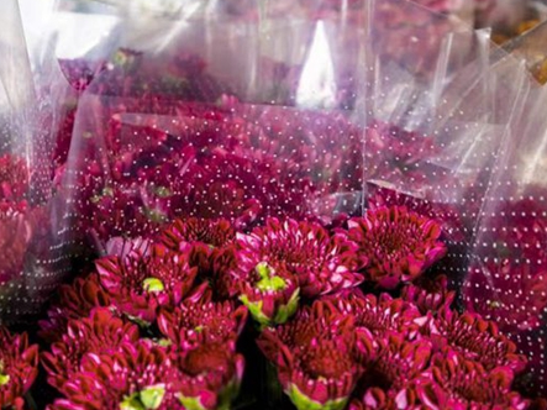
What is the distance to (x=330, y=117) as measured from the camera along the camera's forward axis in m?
0.73

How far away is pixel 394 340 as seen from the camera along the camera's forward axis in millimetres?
504

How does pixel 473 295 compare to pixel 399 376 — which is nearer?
pixel 399 376

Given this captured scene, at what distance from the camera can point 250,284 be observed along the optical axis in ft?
1.69

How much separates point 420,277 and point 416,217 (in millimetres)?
44

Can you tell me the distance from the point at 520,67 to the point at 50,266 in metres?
0.37

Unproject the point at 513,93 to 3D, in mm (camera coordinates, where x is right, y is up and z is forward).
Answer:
(175, 83, 656)

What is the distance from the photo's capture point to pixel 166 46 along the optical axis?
3.14ft

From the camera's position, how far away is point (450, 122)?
0.73 meters

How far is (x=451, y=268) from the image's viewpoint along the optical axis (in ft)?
2.13

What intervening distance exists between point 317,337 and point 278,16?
32.6 inches

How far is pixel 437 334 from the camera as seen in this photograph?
1.76 ft

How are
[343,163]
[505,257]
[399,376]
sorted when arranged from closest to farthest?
[399,376] < [505,257] < [343,163]

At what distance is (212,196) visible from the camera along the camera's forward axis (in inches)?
25.7

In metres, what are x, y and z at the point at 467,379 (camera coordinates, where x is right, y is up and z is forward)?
(0.11, -0.10, 0.49)

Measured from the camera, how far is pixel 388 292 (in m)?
0.61

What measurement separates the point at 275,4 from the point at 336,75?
17.7 inches

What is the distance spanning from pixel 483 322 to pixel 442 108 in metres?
0.26

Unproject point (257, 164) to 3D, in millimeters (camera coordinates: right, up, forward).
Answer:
(-13, 32, 681)

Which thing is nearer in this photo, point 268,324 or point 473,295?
point 268,324

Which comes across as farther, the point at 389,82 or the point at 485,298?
the point at 389,82

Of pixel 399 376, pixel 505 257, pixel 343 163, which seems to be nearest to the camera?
pixel 399 376

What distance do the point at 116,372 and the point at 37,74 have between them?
0.31 m
